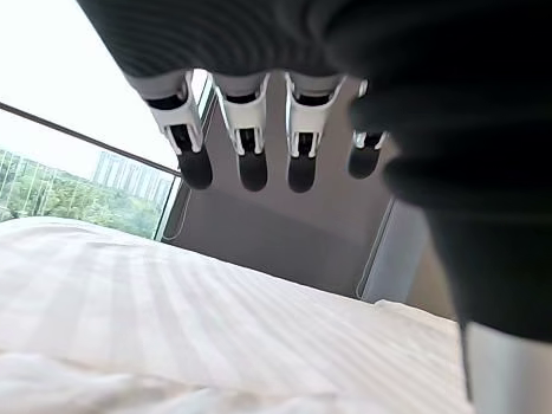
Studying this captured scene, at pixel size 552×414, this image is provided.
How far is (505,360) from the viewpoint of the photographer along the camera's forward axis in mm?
63

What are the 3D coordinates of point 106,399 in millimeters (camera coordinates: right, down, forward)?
(-91, 103, 181)

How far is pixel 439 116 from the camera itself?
0.055m

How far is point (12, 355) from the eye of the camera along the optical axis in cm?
19.1

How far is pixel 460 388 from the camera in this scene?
385 millimetres

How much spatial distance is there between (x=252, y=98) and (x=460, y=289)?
0.117 metres

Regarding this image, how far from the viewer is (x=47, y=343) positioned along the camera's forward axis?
0.217m

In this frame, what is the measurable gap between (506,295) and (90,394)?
201mm

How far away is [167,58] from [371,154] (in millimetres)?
121

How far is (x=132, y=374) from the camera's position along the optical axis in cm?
21.1

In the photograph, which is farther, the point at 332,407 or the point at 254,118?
the point at 332,407

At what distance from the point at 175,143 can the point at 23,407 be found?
0.468 ft

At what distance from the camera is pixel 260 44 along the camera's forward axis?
78 millimetres

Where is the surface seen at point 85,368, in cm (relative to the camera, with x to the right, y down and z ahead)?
(-11.4, 9.6, 20.3)

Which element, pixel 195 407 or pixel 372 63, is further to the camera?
pixel 195 407

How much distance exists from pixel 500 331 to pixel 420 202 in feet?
0.088

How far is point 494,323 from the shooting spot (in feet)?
0.206

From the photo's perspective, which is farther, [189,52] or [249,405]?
[249,405]

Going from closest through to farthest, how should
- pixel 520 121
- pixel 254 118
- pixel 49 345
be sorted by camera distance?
1. pixel 520 121
2. pixel 254 118
3. pixel 49 345

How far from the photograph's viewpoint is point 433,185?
0.197 feet

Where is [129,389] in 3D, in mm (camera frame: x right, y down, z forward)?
(-84, 104, 193)

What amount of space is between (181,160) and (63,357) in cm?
14.9

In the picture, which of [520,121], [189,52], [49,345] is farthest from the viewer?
[49,345]
